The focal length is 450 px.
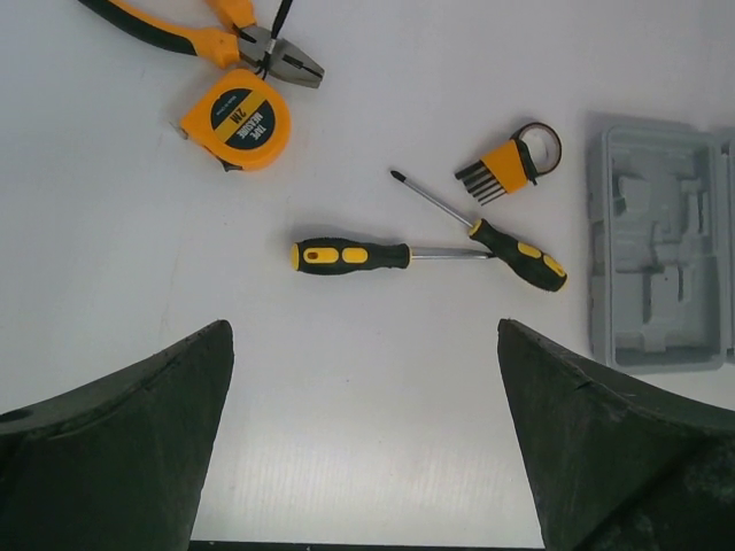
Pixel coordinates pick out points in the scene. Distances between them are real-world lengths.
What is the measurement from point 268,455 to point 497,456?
0.174 metres

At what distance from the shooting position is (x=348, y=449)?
31.8 cm

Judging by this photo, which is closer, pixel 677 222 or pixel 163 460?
pixel 163 460

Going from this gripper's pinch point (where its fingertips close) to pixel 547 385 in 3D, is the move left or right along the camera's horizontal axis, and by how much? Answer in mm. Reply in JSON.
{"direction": "right", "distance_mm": 45}

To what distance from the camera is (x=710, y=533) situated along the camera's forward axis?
0.062m

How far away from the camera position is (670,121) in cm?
39.3

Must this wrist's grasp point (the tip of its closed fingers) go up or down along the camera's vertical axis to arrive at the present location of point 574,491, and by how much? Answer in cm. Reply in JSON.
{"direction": "down", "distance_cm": 2.8}

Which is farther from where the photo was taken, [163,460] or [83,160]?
[83,160]

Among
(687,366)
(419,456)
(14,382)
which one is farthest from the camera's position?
(687,366)

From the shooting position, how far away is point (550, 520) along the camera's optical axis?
10.8cm

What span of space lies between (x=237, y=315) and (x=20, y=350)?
130 mm

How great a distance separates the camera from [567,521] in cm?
9.8

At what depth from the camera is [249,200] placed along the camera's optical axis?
1.005 ft

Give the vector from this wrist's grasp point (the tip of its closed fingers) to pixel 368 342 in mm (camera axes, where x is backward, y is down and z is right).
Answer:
(-174, 29, 0)

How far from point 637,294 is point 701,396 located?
0.386ft

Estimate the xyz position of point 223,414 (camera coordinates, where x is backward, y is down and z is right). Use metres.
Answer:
(-0.298, 0.093, -0.099)

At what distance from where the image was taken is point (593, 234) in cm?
37.0

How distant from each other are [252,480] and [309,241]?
0.546 ft

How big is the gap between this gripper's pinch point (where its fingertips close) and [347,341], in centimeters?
17.3

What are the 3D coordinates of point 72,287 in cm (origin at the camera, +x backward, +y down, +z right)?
(-27.9, 0.7, -18.8)

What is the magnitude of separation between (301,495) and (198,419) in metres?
0.221

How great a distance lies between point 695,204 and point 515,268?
0.598 feet

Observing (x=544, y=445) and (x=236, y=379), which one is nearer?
(x=544, y=445)

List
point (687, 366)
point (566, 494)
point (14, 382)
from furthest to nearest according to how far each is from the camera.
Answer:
point (687, 366) > point (14, 382) > point (566, 494)

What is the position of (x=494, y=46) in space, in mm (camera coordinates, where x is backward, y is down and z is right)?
(-354, -184, 99)

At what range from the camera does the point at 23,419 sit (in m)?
0.071

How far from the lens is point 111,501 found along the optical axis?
80mm
